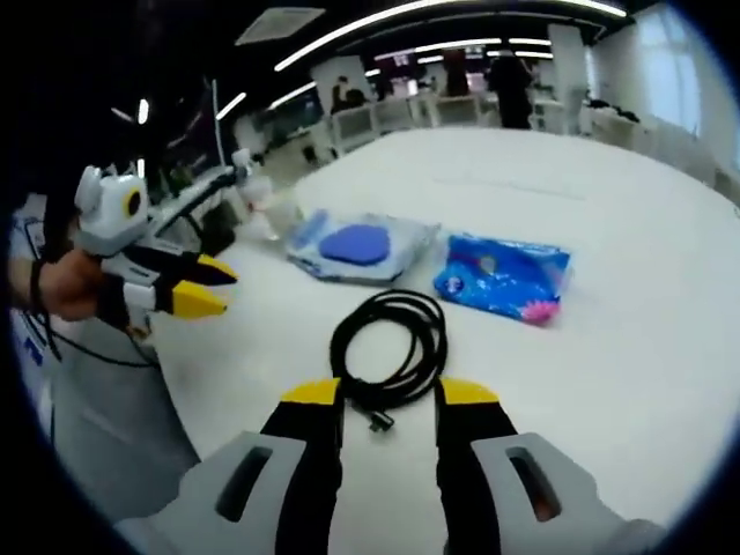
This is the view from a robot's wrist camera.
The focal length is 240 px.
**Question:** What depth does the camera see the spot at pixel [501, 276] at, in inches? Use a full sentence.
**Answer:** Measured from the camera, the spot at pixel [501, 276] is 8.7 in away.

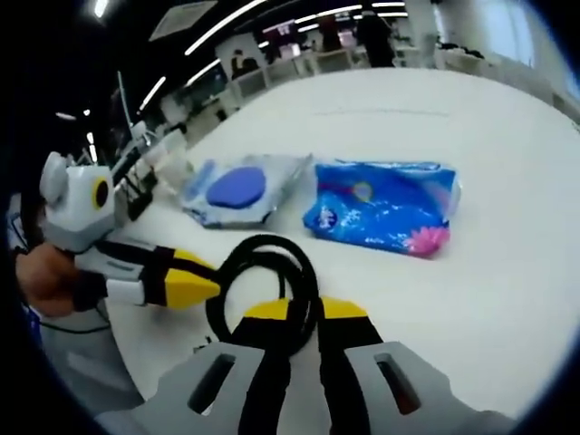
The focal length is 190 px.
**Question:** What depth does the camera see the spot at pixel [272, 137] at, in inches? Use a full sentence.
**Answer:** Measured from the camera, the spot at pixel [272, 137] is 14.3 in away.

